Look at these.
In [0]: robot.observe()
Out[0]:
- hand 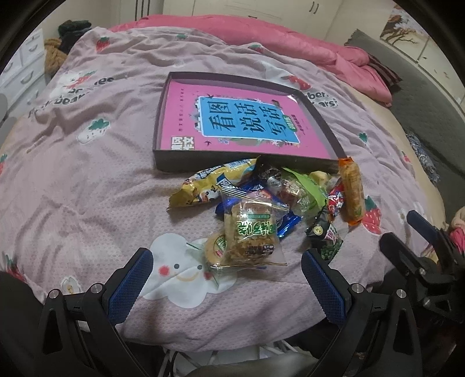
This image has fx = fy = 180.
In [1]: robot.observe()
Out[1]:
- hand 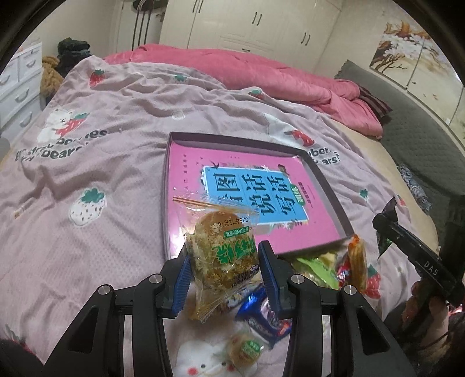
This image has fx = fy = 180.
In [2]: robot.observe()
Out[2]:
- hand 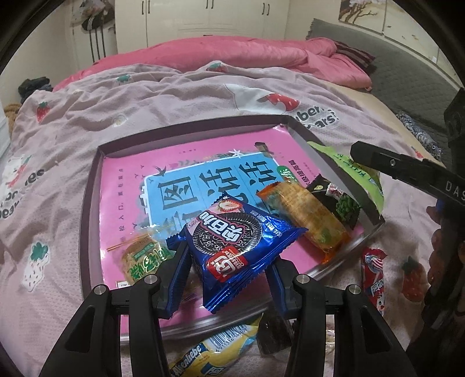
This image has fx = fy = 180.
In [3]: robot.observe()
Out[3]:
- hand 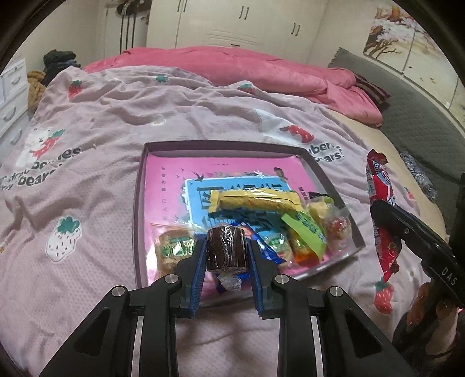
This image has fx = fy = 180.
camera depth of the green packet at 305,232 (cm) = 20.2
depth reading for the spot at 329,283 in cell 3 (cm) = 19.7
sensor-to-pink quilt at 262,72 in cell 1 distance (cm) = 64.2
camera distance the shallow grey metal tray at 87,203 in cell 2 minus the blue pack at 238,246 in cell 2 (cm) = 4.4
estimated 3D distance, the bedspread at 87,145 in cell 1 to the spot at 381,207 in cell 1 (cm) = 71.2
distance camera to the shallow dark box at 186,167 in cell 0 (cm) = 20.5
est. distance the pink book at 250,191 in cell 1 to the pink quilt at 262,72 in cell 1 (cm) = 66.0
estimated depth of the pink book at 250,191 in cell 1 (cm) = 28.9
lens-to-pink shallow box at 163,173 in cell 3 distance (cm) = 24.5
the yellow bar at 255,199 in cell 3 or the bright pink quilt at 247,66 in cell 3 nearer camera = yellow bar
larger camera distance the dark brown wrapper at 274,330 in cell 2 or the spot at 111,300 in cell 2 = dark brown wrapper at 274,330 in cell 2
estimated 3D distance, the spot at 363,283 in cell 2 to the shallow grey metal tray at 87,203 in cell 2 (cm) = 29.8
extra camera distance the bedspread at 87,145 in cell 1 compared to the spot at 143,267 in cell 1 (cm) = 5.8
